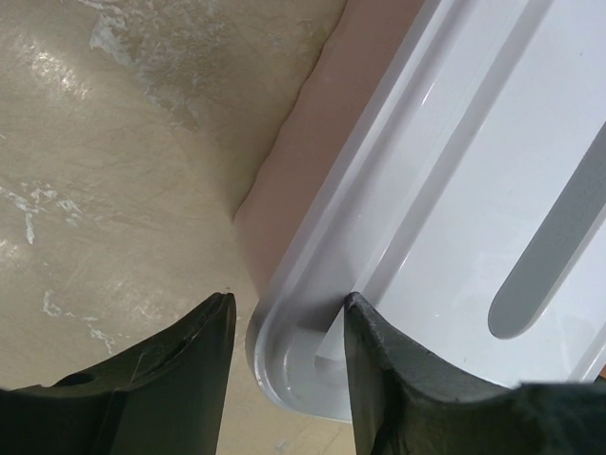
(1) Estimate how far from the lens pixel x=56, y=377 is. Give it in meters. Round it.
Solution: 0.27 m
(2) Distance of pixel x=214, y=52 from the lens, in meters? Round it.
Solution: 0.24 m
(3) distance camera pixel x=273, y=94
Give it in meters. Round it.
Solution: 0.26 m
